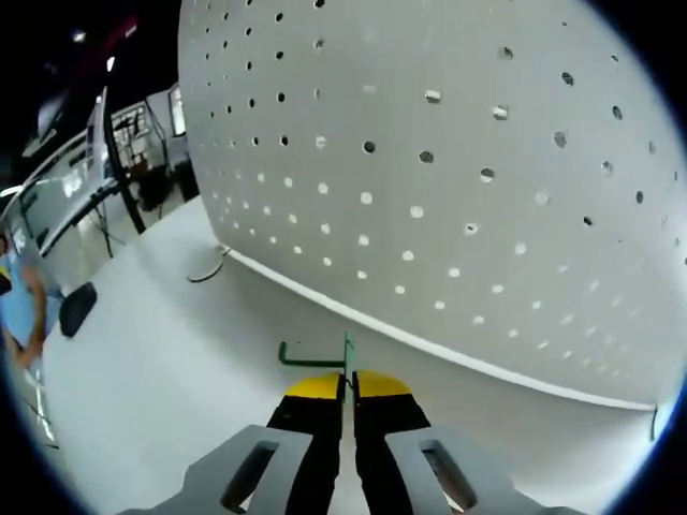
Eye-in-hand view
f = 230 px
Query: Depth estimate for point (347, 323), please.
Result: 17.3 centimeters
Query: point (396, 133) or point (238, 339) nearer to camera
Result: Point (396, 133)
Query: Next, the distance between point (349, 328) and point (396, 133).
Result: 13.7 centimeters
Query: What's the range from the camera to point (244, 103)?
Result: 10.2 centimeters
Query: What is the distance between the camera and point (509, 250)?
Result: 8.2 centimeters
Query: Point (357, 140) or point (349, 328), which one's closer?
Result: Point (357, 140)
